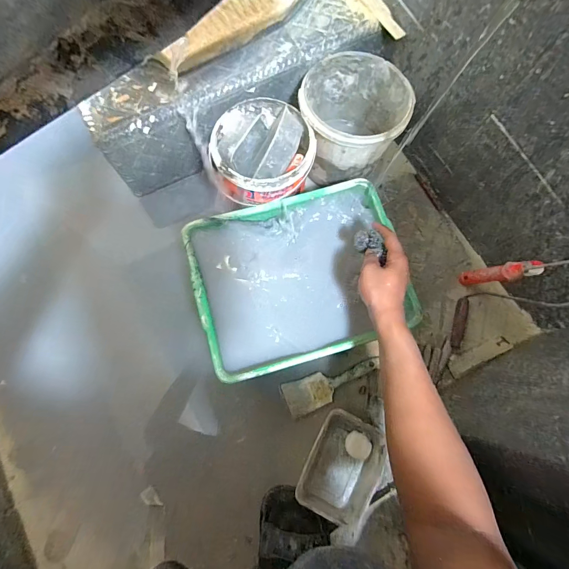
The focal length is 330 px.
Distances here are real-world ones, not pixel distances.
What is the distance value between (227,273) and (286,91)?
403mm

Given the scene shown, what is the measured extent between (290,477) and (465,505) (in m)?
0.352

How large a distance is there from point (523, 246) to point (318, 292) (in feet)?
1.325

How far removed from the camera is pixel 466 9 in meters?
0.522

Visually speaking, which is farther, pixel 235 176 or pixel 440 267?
pixel 440 267

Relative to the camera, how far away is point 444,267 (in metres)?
0.741

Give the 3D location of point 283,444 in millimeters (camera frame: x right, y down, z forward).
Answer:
(-3, 308, 642)

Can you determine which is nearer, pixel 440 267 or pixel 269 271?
pixel 269 271

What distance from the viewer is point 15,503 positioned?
593 mm

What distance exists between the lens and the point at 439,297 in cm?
72.1

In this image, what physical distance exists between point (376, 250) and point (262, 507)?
0.502 m

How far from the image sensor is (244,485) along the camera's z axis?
0.637 meters

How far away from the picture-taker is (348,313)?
1.992ft

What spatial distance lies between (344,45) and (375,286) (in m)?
0.506

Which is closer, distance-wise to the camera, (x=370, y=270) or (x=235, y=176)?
(x=370, y=270)

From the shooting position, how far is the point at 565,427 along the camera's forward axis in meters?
0.353

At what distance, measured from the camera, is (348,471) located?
0.634 metres

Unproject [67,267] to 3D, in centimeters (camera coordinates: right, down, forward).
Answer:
(-47.7, -3.8, 73.3)

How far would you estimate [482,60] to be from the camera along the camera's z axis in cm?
53.8

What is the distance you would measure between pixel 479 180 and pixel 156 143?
631 mm

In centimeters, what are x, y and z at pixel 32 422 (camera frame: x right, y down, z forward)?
(-49.2, 26.9, 65.2)
